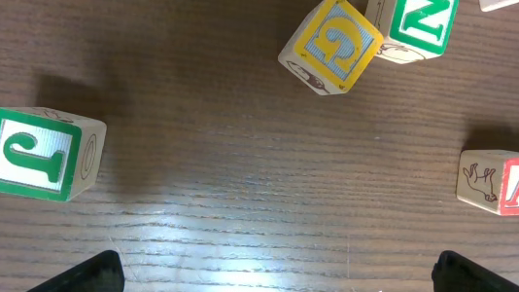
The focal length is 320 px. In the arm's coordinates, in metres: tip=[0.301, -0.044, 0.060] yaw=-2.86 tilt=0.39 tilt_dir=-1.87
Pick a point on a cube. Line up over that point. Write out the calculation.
Cube: pixel (43, 141)
Spot straight below the gripper: (242, 204)
Offset right in the image ≈ -0.076 m
Offset up in the image ≈ 0.036 m
Image right, in the arm's axes = (cos(yaw), sin(yaw)) = (cos(-2.86), sin(-2.86)) = (-0.961, -0.278)
Image up, in the arm's axes = (-sin(yaw), cos(yaw)) = (0.278, -0.961)
Move = offset right * image right + offset up * image up = -0.076 * (-0.961, -0.278) + 0.036 * (0.278, -0.961) = (0.083, -0.013) m
Target = tip + move = (0.301, -0.044) + (0.083, -0.013) = (0.384, -0.057) m
Distance to move = sqrt(0.083^2 + (-0.013)^2) = 0.084 m
Lined up already (within 0.02 m)? 0.084 >= 0.02, so no
